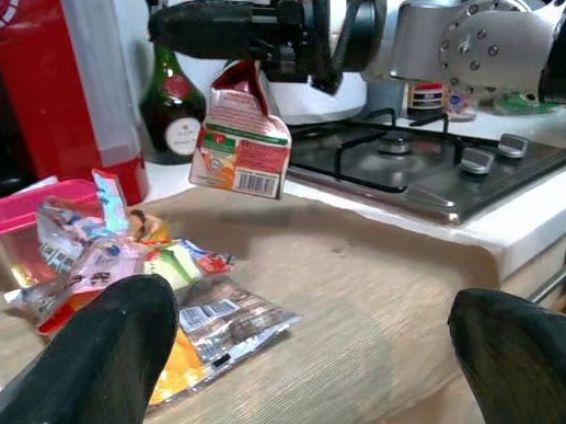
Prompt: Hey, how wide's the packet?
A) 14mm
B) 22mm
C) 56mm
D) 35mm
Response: C

